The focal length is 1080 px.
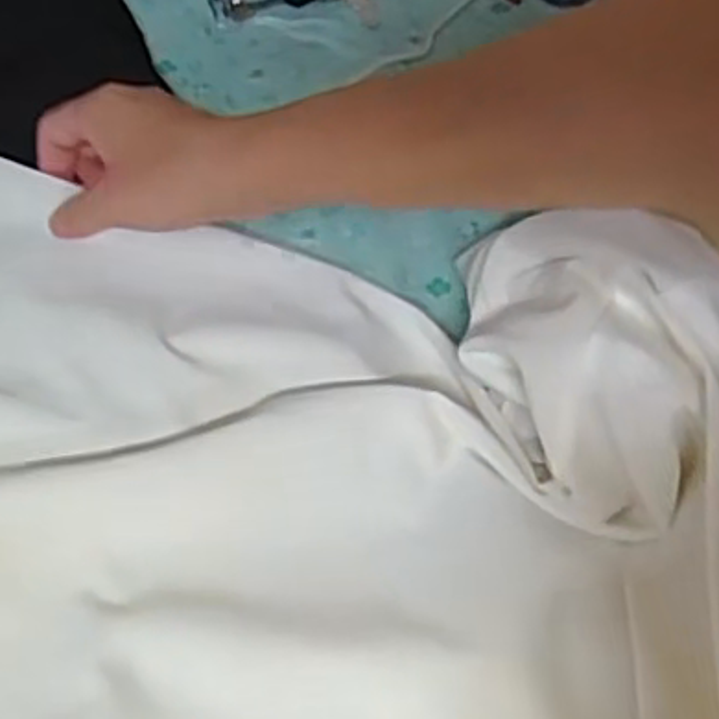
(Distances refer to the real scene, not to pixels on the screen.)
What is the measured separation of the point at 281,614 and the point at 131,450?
93 millimetres

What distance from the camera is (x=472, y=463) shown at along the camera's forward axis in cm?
48.5

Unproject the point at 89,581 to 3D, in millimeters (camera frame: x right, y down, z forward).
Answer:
(-112, 90, 455)

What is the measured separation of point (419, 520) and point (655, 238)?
0.151 m

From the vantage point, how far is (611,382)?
431 millimetres

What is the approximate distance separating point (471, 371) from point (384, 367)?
43 millimetres

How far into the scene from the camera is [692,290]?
0.423 meters

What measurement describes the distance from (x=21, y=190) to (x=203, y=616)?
22.2cm

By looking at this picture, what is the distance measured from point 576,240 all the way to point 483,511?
118 mm

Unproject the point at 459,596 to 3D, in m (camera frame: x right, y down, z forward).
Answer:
(0.037, 0.090, 0.456)

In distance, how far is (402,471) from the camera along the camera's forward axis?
48.7cm

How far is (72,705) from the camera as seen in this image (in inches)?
16.77

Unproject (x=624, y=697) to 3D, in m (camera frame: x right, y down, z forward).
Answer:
(0.093, 0.119, 0.439)

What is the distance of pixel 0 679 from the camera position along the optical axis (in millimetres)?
432

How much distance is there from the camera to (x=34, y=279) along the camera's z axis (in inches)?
19.69

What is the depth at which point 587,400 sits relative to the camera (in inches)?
17.26

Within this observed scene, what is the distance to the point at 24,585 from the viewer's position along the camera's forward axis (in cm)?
45.0

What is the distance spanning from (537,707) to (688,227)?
190mm
